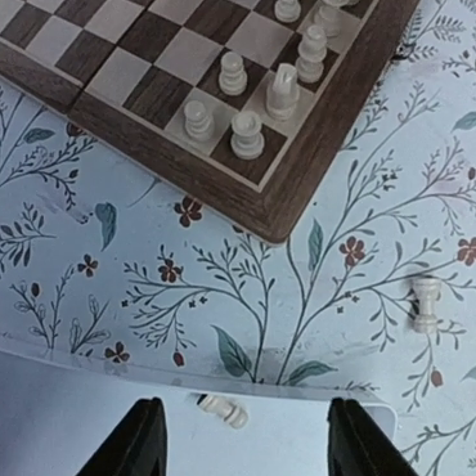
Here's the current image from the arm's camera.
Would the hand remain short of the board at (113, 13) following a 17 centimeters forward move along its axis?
yes
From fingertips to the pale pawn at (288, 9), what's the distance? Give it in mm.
about 217 millimeters
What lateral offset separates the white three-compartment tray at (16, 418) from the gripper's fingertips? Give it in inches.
5.6 inches to the left
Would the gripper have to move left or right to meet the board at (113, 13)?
left
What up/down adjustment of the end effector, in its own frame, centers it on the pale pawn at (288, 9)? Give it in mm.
83 millimeters up
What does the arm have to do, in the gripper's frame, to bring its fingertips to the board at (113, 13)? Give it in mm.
85 millimeters to the left, 83 millimeters up and 215 millimeters forward
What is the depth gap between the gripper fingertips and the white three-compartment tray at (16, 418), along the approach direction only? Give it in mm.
about 79 millimeters
